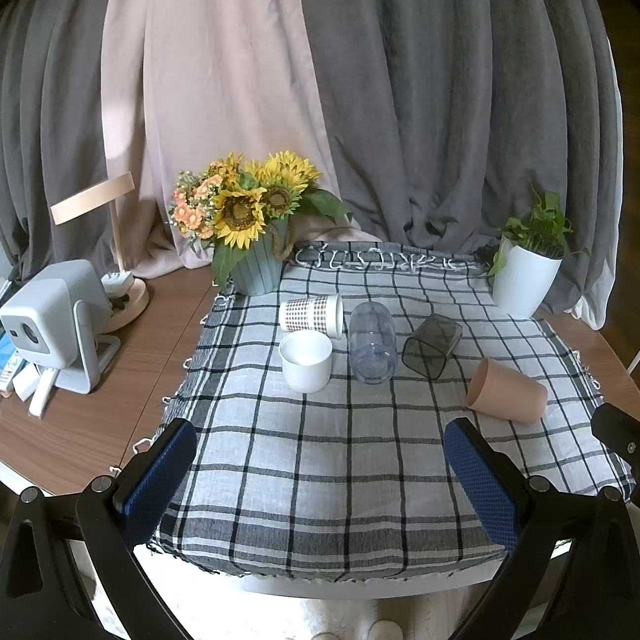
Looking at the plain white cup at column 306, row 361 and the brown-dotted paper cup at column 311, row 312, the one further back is the brown-dotted paper cup.
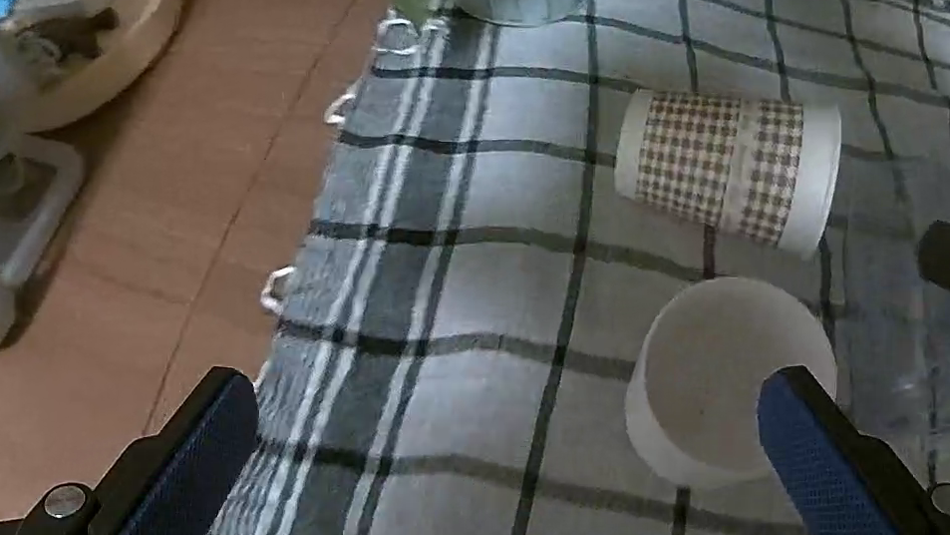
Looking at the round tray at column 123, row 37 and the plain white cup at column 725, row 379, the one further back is the round tray.
